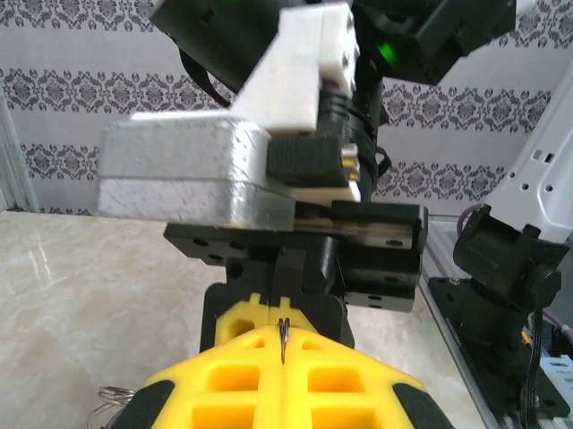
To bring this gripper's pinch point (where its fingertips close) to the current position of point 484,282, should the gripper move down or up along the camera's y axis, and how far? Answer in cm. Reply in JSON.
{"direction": "down", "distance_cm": 3.0}

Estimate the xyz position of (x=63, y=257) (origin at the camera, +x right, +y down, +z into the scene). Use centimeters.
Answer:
(-32.2, 6.0, 51.7)

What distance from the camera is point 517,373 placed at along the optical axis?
0.347 meters

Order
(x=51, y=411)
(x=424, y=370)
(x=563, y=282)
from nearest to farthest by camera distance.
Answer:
1. (x=51, y=411)
2. (x=424, y=370)
3. (x=563, y=282)

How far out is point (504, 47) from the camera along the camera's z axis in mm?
551

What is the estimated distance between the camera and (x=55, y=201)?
0.713 metres

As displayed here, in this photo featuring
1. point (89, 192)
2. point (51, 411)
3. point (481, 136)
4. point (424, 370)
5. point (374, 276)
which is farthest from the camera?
point (89, 192)

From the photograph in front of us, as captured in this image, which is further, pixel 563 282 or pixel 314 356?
pixel 563 282

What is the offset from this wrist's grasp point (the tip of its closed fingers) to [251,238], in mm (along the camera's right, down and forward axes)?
(-12, -26, 40)

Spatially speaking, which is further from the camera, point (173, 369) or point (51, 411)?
point (51, 411)

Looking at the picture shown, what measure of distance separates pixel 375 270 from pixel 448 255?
477 mm

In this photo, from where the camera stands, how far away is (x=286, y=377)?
6.6 centimetres

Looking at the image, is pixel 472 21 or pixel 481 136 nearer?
pixel 472 21

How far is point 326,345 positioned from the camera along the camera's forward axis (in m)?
0.080

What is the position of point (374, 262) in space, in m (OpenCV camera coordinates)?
(0.038, 0.018, 0.141)

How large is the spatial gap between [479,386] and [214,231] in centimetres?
34.3

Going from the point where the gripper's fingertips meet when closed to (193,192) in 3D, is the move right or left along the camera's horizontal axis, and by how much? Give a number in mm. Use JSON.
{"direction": "left", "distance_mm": 19}

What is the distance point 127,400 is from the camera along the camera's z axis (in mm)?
320

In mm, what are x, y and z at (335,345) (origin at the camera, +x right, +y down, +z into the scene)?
(12, 29, 80)

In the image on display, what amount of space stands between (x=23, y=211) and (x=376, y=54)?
77.5 cm

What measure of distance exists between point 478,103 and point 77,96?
696 mm

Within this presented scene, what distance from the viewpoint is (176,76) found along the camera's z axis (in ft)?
1.951

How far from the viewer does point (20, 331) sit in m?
0.388

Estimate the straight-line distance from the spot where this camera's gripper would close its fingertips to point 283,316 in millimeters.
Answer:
29

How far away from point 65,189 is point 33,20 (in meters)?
0.297

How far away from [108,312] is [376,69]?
398 mm

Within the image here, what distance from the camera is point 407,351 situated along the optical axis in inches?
15.03
